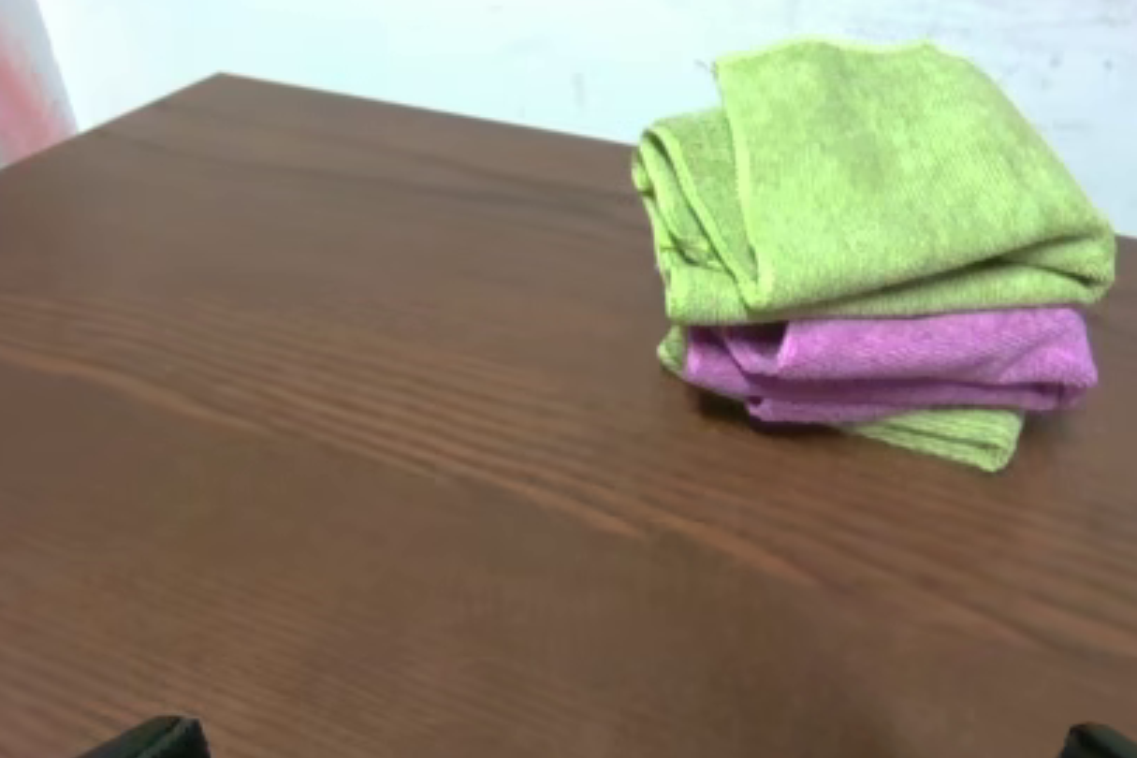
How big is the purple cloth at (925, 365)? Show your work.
True size: about 14.9 cm
Endpoints: (686, 377), (1090, 358)
Size in pixels = sqrt((1090 - 686)^2 + (377 - 358)^2) = 404 px
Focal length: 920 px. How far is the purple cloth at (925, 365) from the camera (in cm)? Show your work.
Depth = focal length * true size / size in pixels = 920 * 14.9 / 404 = 33.9 cm
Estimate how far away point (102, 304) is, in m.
0.433
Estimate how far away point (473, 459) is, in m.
0.360
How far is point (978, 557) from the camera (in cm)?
33.1
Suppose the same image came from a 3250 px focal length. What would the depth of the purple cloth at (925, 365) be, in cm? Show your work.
Depth = focal length * true size / size in pixels = 3250 * 14.9 / 404 = 119.9 cm
